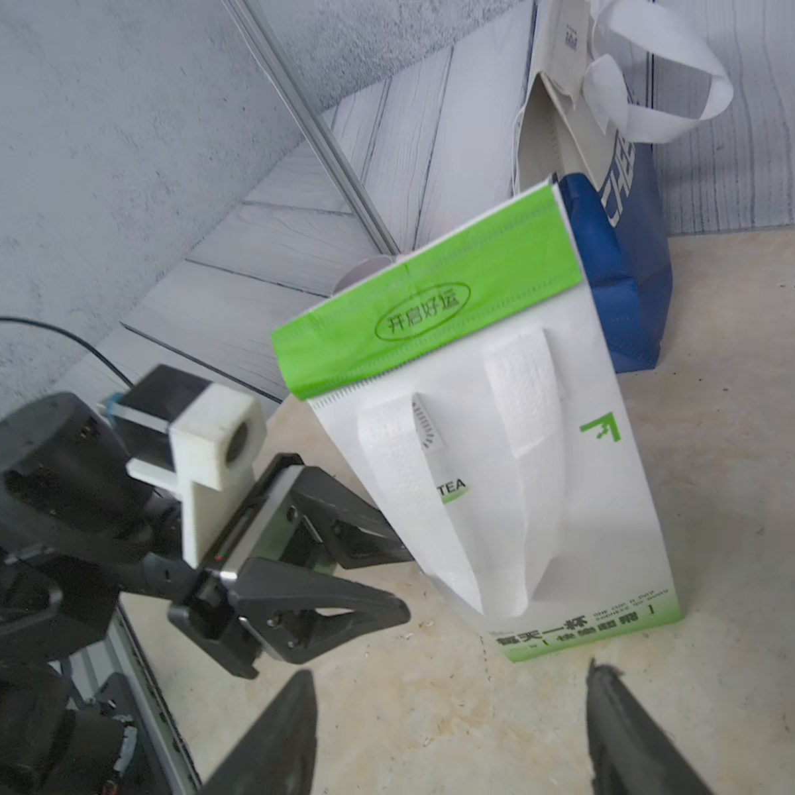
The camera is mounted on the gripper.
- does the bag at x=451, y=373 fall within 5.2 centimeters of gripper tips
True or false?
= false
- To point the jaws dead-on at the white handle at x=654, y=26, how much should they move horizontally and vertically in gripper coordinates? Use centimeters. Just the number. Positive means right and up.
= 14.5, 18.5
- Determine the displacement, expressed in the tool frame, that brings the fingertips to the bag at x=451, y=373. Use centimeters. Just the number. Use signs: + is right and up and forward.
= -0.3, 3.0, 9.0
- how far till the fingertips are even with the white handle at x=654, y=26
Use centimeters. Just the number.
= 35.5
